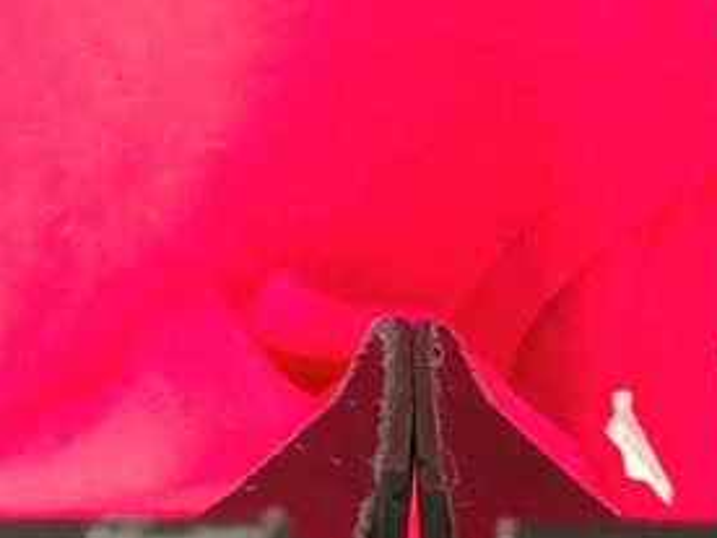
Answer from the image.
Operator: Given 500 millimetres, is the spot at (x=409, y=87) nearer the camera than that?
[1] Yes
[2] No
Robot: 1
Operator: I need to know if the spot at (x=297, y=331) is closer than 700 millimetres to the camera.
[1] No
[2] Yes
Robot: 2
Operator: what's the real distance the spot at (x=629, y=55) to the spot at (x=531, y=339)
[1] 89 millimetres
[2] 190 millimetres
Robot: 1
